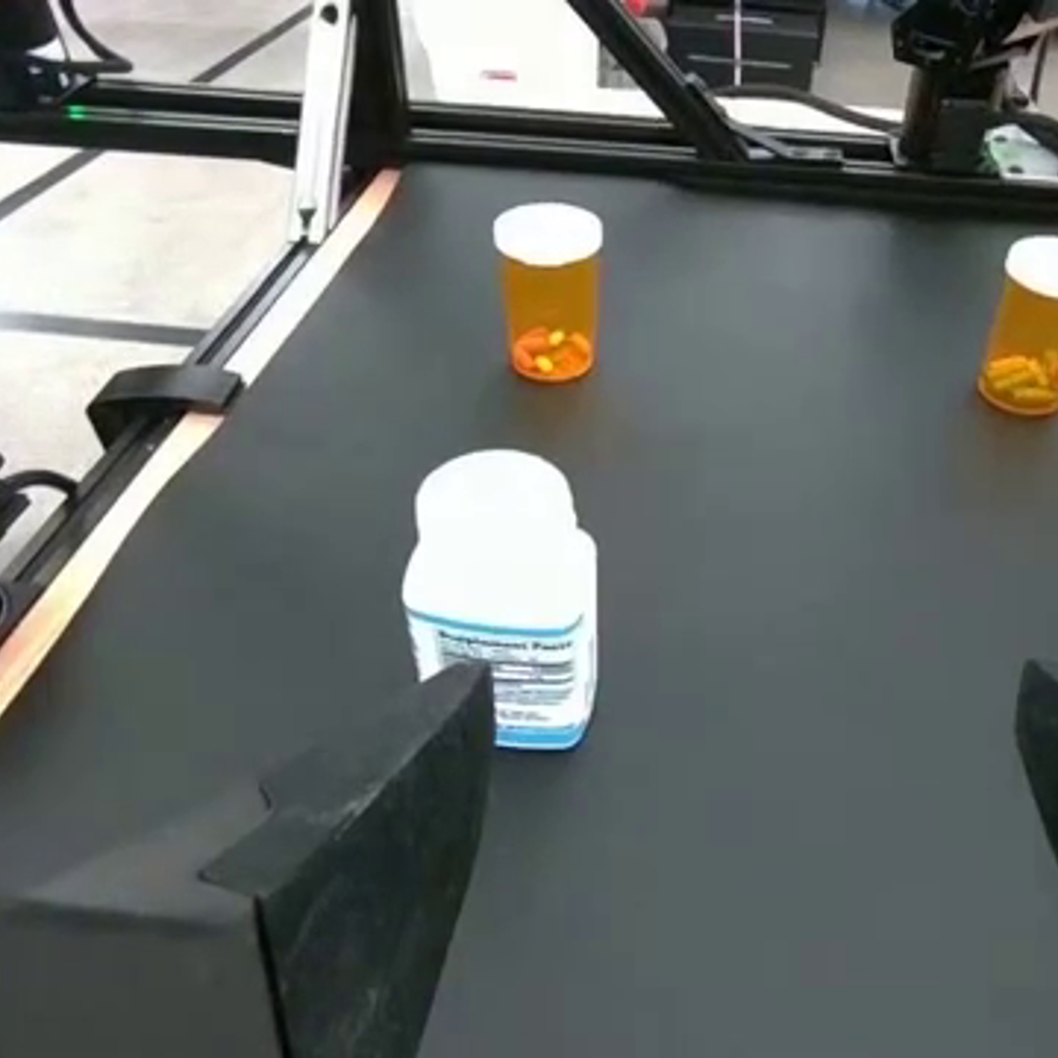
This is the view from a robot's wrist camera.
how wide the white bottle is? 5.0 cm
How far are the white bottle at column 504, row 559 and the round white cap at column 498, row 489 from each other? 1.8 cm
The length of the round white cap at column 498, row 489 is what? 3.8 cm
